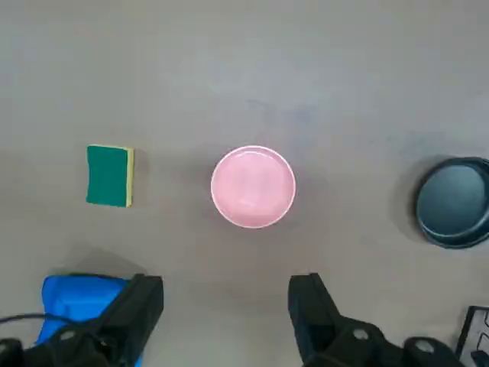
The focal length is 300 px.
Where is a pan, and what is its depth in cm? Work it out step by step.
Pixel: (454, 202)
Edges: (451, 158), (451, 248)
Apparent size = 248 - 158 = 90 px
Physical size ~ 16.2 cm
Depth = focal length * physical size / apparent size = 300 * 16.2 / 90 = 54.0 cm
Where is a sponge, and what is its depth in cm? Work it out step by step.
Pixel: (109, 177)
Edges: (110, 146), (110, 206)
Apparent size = 206 - 146 = 60 px
Physical size ~ 10.3 cm
Depth = focal length * physical size / apparent size = 300 * 10.3 / 60 = 51.5 cm
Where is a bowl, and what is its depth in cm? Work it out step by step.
Pixel: (254, 186)
Edges: (223, 157), (282, 216)
Apparent size = sqrt((282 - 223)**2 + (216 - 157)**2) = 83 px
Physical size ~ 13.6 cm
Depth = focal length * physical size / apparent size = 300 * 13.6 / 83 = 49.2 cm
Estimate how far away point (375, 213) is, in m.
0.536
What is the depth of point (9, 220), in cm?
54.3
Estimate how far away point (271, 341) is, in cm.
59.3
